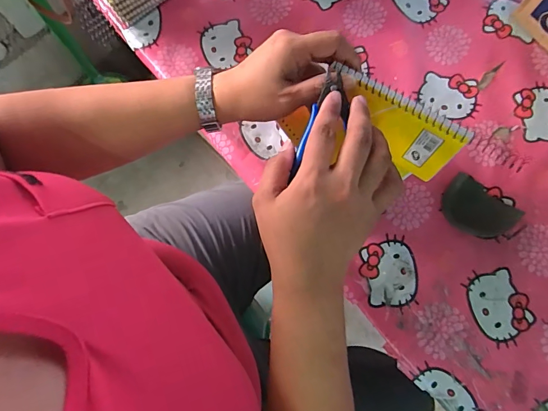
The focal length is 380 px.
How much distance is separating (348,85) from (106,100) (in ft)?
0.69

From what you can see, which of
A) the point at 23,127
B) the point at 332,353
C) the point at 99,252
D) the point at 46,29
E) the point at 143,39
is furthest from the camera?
the point at 46,29

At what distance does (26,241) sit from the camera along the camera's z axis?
0.22 meters

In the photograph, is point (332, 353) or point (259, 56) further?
point (259, 56)

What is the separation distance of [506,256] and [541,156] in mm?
148

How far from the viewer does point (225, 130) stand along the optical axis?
535mm

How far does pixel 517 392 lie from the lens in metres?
0.44

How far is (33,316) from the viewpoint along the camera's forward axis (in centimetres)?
19.1

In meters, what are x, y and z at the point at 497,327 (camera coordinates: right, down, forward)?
(0.274, 0.149, 0.470)

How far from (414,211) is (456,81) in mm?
209

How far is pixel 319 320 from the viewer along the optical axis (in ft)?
0.94

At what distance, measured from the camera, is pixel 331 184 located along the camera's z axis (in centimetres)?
27.1

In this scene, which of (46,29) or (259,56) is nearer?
(259,56)

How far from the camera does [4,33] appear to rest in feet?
3.21

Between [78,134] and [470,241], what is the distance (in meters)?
0.47

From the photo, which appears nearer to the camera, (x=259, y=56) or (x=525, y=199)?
(x=259, y=56)

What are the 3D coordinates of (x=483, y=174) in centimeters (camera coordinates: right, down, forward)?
(28.2, -4.1, 51.6)

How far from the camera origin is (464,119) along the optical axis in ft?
1.78

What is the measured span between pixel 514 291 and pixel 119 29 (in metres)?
0.66

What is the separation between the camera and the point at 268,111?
33.5cm

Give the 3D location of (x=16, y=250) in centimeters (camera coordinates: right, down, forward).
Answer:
(-14.0, 2.5, 20.9)

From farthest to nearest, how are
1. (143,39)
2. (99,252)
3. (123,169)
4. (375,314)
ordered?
(123,169)
(143,39)
(375,314)
(99,252)

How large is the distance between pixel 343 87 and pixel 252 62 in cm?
8.2
